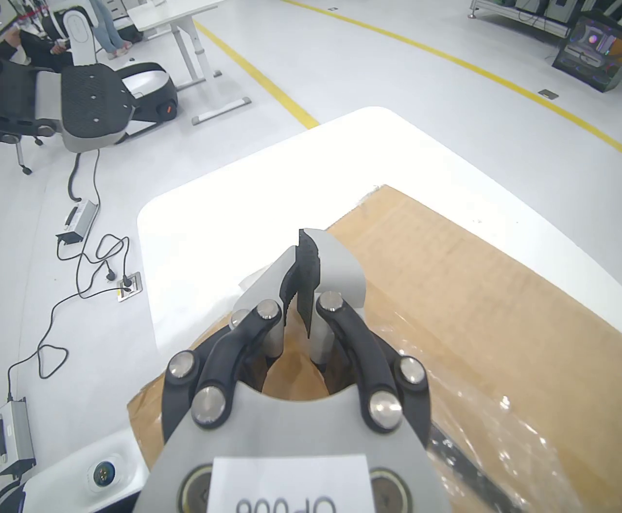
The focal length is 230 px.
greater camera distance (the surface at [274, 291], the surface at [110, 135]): the surface at [110, 135]
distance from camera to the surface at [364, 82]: 1.72 meters
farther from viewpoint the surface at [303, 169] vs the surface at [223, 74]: the surface at [223, 74]
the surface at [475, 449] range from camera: 0.10 meters
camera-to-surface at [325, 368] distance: 0.09 meters
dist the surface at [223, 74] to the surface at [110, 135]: 2.51 meters
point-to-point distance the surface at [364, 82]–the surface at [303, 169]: 1.76 meters
